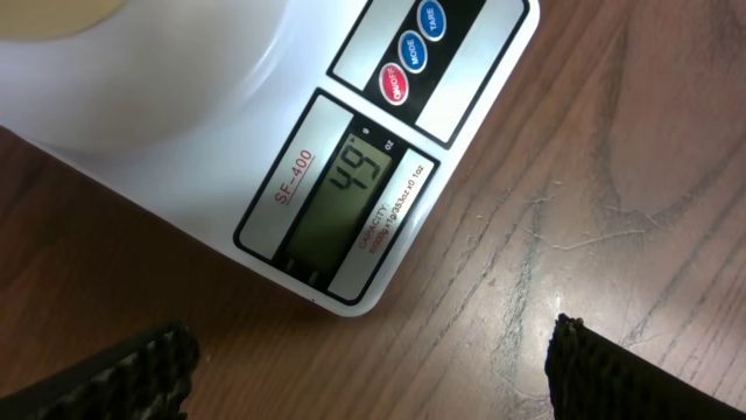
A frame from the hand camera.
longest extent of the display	0.053m
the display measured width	0.021m
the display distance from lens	0.148m
